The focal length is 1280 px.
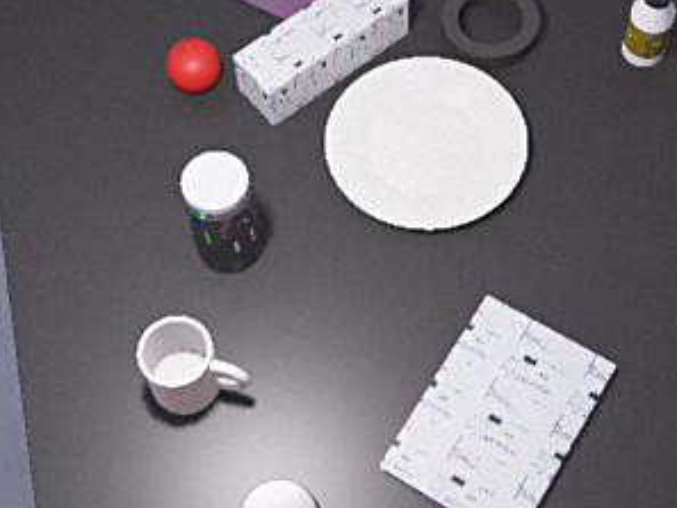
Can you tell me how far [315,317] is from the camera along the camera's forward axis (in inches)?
52.62

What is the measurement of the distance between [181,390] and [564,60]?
589mm

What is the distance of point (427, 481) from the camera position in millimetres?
1245

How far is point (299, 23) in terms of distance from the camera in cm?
142.4

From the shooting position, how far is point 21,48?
4.948ft

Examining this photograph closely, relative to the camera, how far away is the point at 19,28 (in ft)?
4.99

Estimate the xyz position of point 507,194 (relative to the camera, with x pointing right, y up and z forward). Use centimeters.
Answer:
(18.0, 6.3, 137.3)

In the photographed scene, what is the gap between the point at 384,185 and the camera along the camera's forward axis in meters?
1.40

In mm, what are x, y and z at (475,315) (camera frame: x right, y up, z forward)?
(139, -62, 1320)

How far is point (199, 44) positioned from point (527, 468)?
585 millimetres

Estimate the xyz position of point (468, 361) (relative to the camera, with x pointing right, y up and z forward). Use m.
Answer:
(0.130, -0.107, 1.298)

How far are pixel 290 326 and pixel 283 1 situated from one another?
423 mm

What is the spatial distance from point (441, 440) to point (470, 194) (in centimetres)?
27.6

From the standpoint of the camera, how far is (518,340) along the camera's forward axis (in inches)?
51.41

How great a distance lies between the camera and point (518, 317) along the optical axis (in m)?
1.32

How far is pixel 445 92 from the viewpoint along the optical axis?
4.746 ft
